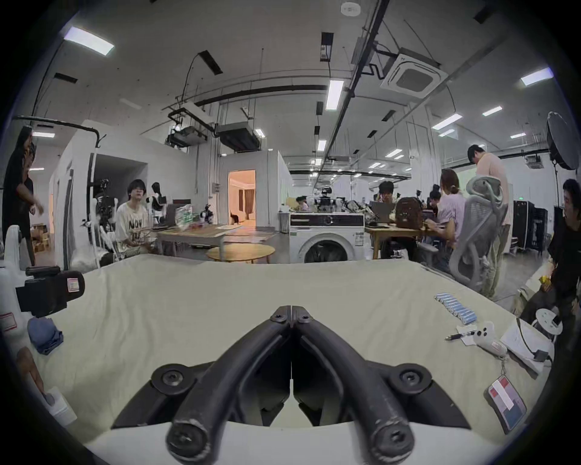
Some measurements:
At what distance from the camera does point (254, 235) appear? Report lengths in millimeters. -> 5385 millimeters
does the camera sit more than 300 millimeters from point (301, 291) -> yes
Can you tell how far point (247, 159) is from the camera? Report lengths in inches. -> 237.2 inches
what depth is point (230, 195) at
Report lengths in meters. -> 6.610 meters
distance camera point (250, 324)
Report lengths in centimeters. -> 42.7 centimeters
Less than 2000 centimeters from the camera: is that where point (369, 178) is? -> yes
